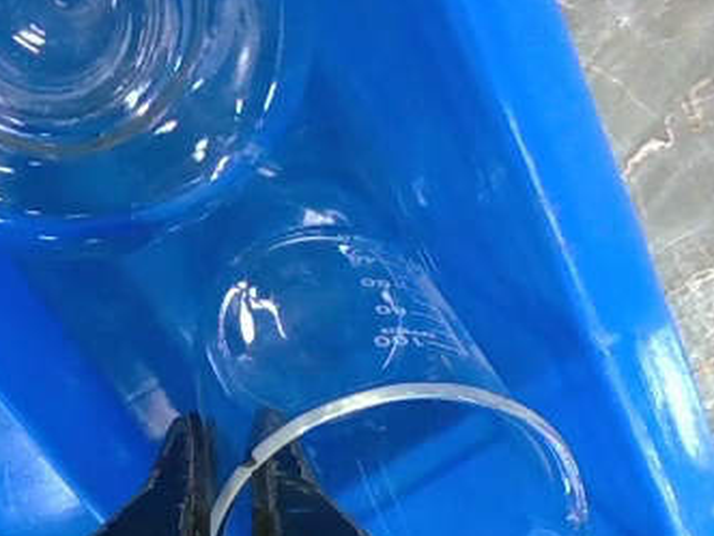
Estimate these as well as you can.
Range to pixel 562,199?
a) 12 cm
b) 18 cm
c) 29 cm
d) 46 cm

a

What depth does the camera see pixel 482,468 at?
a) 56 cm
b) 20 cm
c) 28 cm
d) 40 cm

b

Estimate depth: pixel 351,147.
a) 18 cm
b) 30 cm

a

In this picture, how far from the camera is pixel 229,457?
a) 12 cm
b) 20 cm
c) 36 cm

a

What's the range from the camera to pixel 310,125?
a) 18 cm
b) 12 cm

a

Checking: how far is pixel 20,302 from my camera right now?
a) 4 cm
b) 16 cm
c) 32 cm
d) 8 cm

b

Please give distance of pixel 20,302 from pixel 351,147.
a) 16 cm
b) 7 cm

b

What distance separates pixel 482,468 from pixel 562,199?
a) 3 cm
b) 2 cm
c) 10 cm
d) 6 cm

c

